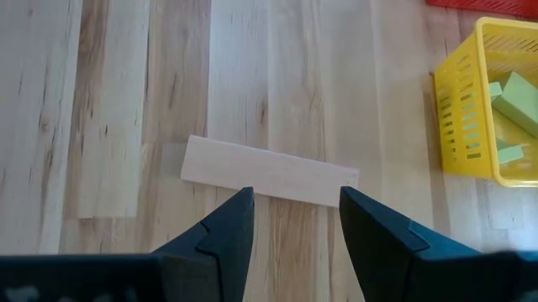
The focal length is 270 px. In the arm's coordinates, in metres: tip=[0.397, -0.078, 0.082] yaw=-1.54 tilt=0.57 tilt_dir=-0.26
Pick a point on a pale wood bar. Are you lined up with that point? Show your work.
Pale wood bar: pixel (269, 177)
Spot straight below the gripper: (265, 200)
Gap right in the image ≈ 0.000 m
Gap up in the image ≈ 0.016 m
Image right, in the arm's axes = (cos(yaw), sin(yaw)) = (cos(-1.54), sin(-1.54)) = (0.031, -1.000)
Image up, in the arm's axes = (-sin(yaw), cos(yaw)) = (1.000, 0.031)
Move = gap right · image right + gap up · image up = 0.000 · (0.031, -1.000) + 0.016 · (1.000, 0.031) = (0.016, 0.000) m
Target = tip + move = (0.397, -0.078) + (0.016, 0.000) = (0.413, -0.078) m
Length of the move = √(0.016² + 0.000²) = 0.016 m
Lined up (within 0.02 m)? 0.016 < 0.02, so yes
